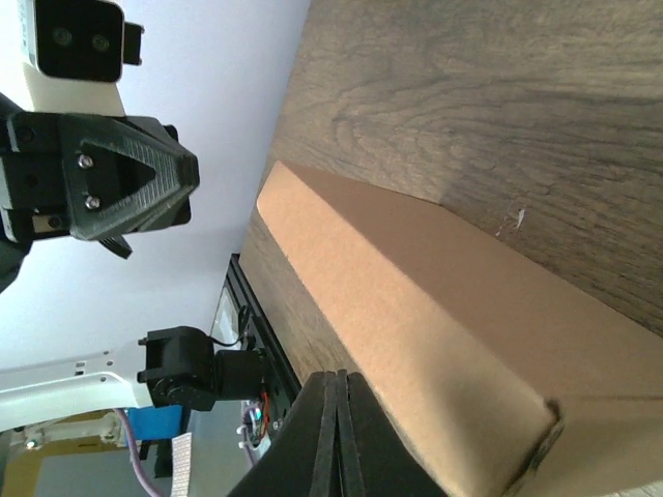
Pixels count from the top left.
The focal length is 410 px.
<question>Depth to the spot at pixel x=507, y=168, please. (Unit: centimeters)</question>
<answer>Roughly 25.4 centimeters from the viewpoint.</answer>
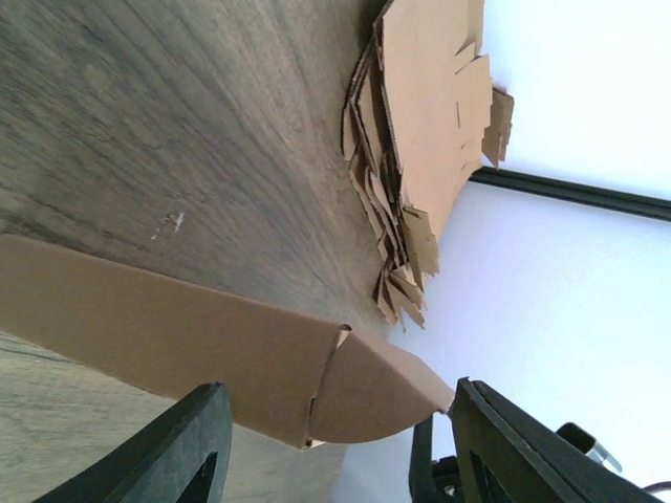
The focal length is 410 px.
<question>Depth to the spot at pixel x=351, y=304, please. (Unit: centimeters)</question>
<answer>Roughly 52.9 centimeters from the viewpoint.</answer>
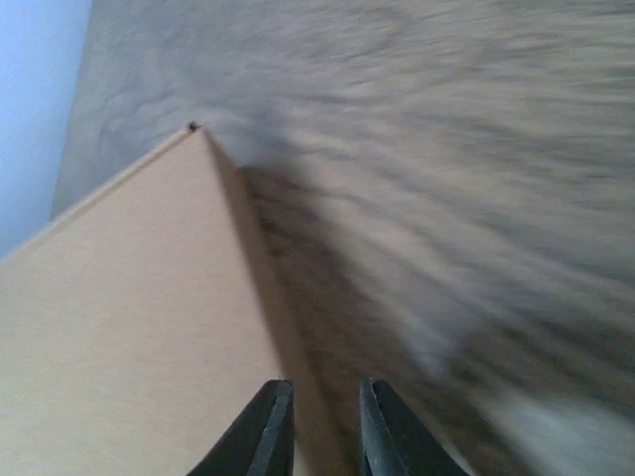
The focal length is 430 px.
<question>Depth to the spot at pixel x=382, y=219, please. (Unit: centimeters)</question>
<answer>Roughly 11.9 centimeters from the viewpoint.</answer>
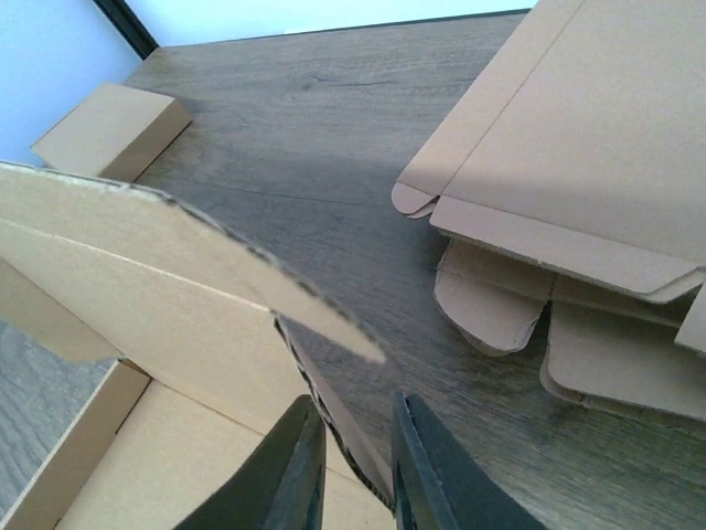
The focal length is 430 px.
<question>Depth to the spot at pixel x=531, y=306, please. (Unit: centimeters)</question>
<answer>Roughly 21.1 centimeters from the viewpoint.</answer>
